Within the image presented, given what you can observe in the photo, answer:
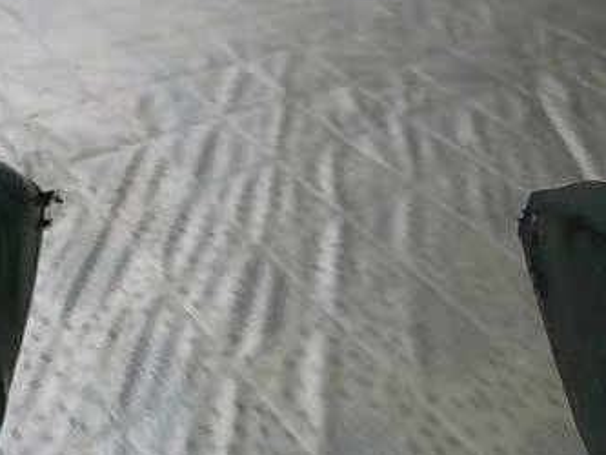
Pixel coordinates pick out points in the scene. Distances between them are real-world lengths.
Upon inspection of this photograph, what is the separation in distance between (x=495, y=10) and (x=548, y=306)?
1059 mm

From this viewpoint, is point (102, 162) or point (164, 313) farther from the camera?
point (102, 162)

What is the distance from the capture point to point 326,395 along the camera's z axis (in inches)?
21.66

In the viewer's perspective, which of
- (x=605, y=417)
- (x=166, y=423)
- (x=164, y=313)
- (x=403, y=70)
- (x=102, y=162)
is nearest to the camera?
(x=605, y=417)

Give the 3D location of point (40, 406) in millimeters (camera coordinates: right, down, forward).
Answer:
(-181, 123, 505)

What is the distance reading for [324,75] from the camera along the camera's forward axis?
888 mm

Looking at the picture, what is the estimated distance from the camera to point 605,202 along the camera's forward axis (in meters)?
0.094

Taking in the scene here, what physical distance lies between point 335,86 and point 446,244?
0.884ft

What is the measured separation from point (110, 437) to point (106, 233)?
0.200m

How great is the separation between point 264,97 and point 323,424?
41.9 centimetres

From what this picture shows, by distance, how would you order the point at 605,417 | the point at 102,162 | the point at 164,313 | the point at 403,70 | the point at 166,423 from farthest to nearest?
1. the point at 403,70
2. the point at 102,162
3. the point at 164,313
4. the point at 166,423
5. the point at 605,417

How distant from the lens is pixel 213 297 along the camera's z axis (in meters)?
0.603

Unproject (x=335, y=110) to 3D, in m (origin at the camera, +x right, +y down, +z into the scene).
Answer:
(0.036, -0.132, 0.834)

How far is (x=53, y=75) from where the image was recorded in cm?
81.4

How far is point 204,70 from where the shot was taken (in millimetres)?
861

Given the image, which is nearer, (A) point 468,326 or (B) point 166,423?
(B) point 166,423

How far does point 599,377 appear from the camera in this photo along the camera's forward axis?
91mm

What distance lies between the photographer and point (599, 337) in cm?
9.0

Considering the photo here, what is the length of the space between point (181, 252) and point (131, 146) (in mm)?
160

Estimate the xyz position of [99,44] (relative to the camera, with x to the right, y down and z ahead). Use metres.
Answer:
(-0.250, -0.224, 0.875)

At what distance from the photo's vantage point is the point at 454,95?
89.0 cm

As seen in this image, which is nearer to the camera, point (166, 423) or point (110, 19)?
point (166, 423)

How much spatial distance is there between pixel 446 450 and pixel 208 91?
1.549ft
